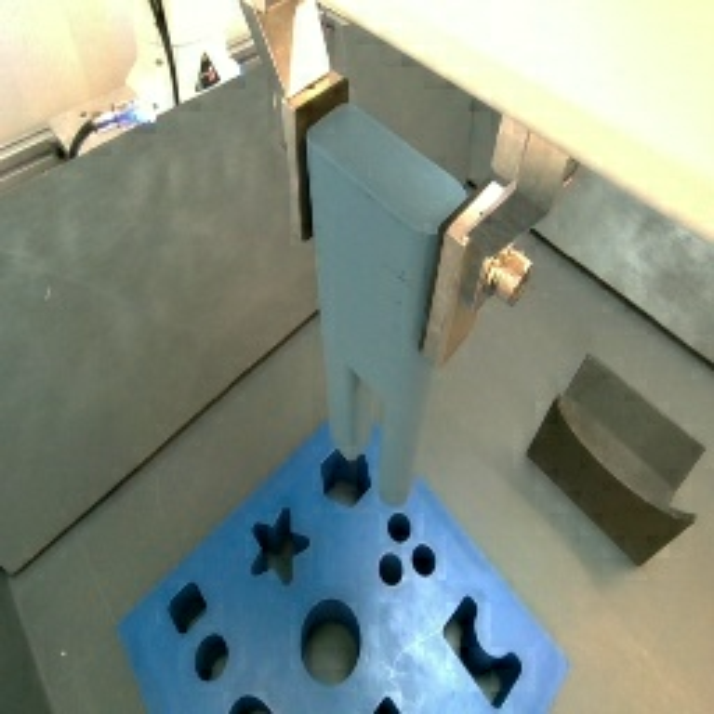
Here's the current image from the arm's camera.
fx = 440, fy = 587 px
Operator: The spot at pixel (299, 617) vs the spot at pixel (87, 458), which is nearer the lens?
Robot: The spot at pixel (299, 617).
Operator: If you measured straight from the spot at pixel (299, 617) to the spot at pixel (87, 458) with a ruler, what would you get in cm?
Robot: 22.4 cm.
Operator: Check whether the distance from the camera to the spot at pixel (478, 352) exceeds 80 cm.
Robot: No.
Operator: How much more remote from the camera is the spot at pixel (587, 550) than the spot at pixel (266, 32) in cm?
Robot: 26.5 cm.
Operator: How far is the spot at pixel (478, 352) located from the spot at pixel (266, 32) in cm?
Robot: 41.6 cm.
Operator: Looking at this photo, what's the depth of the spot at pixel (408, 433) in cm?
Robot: 18.6 cm.
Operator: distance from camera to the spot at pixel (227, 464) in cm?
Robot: 42.2 cm.
